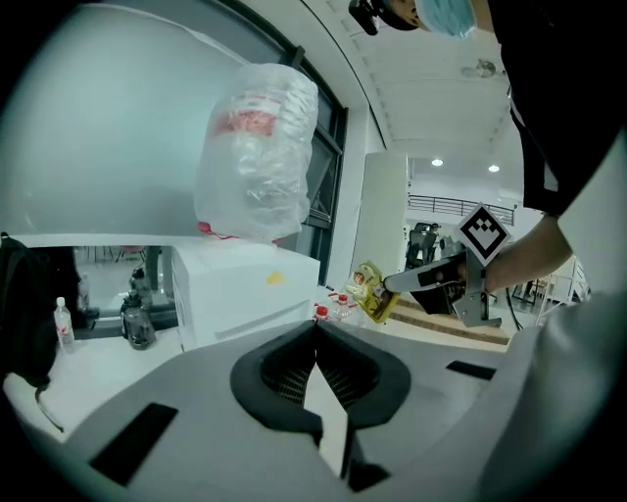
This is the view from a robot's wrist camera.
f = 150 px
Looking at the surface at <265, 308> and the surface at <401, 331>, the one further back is the surface at <401, 331>.
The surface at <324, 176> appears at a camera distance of 1.65 m.
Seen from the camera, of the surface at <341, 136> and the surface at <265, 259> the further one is the surface at <341, 136>.
